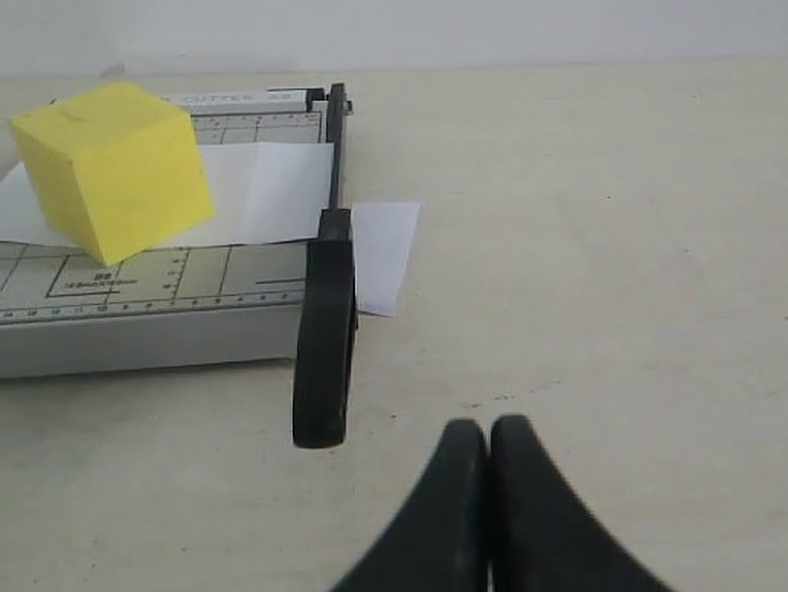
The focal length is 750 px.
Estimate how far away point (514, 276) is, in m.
0.426
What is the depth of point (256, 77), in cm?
63.3
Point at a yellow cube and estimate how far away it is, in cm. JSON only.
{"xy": [113, 164], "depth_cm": 34.5}
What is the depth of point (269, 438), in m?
0.333
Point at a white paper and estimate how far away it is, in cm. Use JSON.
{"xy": [384, 226], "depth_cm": 46.3}
